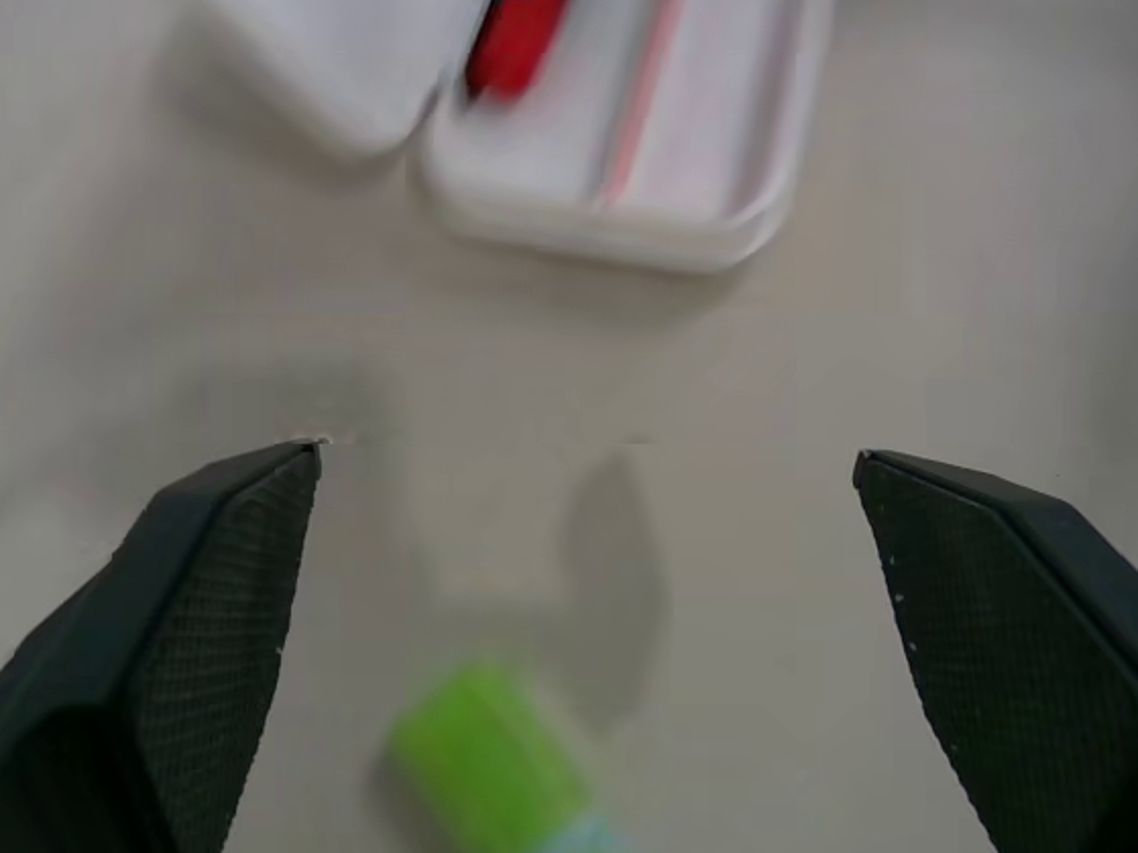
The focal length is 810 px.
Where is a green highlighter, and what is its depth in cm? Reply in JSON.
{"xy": [524, 833], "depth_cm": 14.8}
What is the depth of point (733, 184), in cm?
19.2
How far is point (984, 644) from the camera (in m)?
0.07
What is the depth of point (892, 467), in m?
0.09
